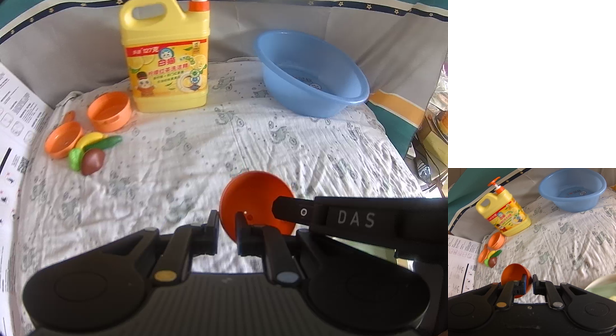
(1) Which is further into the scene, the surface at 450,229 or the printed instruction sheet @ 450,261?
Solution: That would be the surface at 450,229.
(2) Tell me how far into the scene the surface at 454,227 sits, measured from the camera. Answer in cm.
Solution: The depth is 56.1 cm.
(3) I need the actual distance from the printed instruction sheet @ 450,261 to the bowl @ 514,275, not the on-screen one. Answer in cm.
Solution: The distance is about 62.7 cm.
